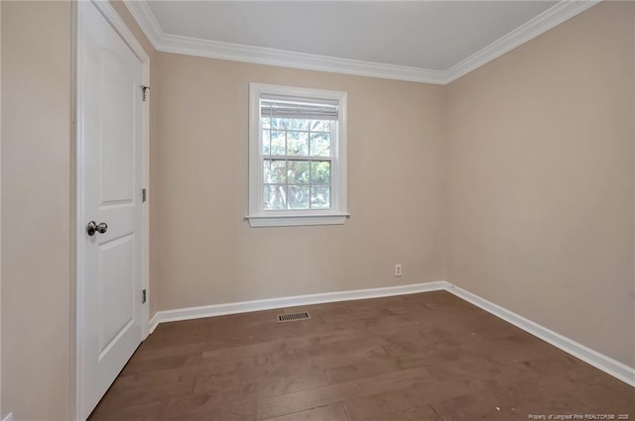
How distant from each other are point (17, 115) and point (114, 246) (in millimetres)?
838

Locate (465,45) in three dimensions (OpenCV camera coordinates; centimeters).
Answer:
(134, -150, 228)

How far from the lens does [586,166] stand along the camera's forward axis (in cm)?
170

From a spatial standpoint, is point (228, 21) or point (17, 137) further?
point (228, 21)

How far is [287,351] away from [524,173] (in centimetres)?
236

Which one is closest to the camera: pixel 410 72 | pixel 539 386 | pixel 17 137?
pixel 17 137

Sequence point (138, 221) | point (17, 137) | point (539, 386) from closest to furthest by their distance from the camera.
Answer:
point (17, 137) → point (539, 386) → point (138, 221)

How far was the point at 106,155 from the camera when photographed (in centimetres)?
143

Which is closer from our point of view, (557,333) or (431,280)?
(557,333)

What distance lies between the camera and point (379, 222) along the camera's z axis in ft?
9.02

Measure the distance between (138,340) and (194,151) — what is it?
1.54 meters

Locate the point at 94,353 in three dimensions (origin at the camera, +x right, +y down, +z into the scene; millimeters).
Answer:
(-1156, 742, 1304)

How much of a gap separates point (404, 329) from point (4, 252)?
92.1 inches

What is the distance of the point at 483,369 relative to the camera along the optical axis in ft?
5.26

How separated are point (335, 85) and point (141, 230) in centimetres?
218

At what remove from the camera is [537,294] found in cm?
201

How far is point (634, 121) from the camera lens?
1.47 m

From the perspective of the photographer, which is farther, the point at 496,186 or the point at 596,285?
the point at 496,186

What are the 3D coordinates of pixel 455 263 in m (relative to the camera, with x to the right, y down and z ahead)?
(1.55, 0.59, 2.82)

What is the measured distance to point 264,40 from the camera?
7.13 ft

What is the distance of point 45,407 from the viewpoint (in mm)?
1020

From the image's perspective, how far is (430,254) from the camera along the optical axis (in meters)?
2.91

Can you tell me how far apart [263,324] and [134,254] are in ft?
3.74
